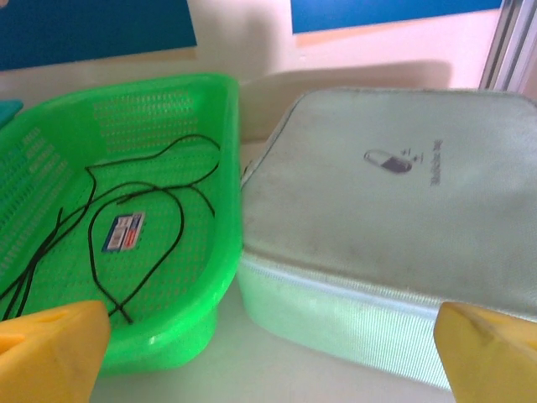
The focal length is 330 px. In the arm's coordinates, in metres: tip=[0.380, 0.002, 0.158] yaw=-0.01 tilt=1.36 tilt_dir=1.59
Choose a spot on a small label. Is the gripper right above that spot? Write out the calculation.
Small label: at (124, 232)
Where the gripper would land: (286, 401)
Offset right in the picture ≈ -0.169 m
Offset up in the picture ≈ 0.193 m
Picture right, in the arm's axes = (cos(yaw), sin(yaw)) = (cos(-0.01), sin(-0.01)) = (1.000, -0.010)
Picture up, in the arm's axes = (-sin(yaw), cos(yaw)) = (0.010, 1.000)
Move = offset right · picture right + offset up · picture up = -0.169 · (1.000, -0.010) + 0.193 · (0.010, 1.000) = (-0.167, 0.195) m
New position = tip + move = (0.380, 0.002) + (-0.167, 0.195) = (0.213, 0.197) m
Length of the move = √((-0.167)² + 0.195²) = 0.257 m
Lined up (within 0.02 m)? 0.257 ≥ 0.02, so no
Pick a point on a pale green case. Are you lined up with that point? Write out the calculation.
Pale green case: at (386, 193)
Where the gripper would land: (286, 401)
Offset right in the picture ≈ 0.072 m
Offset up in the picture ≈ 0.127 m
Picture right, in the arm's axes = (cos(yaw), sin(yaw)) = (cos(-0.01), sin(-0.01)) = (1.000, -0.010)
Picture up, in the arm's axes = (-sin(yaw), cos(yaw)) = (0.010, 1.000)
Move = offset right · picture right + offset up · picture up = 0.072 · (1.000, -0.010) + 0.127 · (0.010, 1.000) = (0.073, 0.126) m
New position = tip + move = (0.380, 0.002) + (0.073, 0.126) = (0.453, 0.128) m
Length of the move = √(0.073² + 0.126²) = 0.146 m
Lined up (within 0.02 m)? 0.146 ≥ 0.02, so no
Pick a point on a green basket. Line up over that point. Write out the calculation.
Green basket: at (214, 110)
Where the gripper would land: (286, 401)
Offset right in the picture ≈ -0.084 m
Offset up in the picture ≈ 0.352 m
Picture right, in the arm's axes = (cos(yaw), sin(yaw)) = (cos(-0.01), sin(-0.01)) = (1.000, -0.010)
Picture up, in the arm's axes = (-sin(yaw), cos(yaw)) = (0.010, 1.000)
Move = offset right · picture right + offset up · picture up = -0.084 · (1.000, -0.010) + 0.352 · (0.010, 1.000) = (-0.080, 0.353) m
New position = tip + move = (0.380, 0.002) + (-0.080, 0.353) = (0.300, 0.355) m
Length of the move = √((-0.080)² + 0.353²) = 0.362 m
Lined up before the move (within 0.02 m)? 0.362 ≥ 0.02, so no
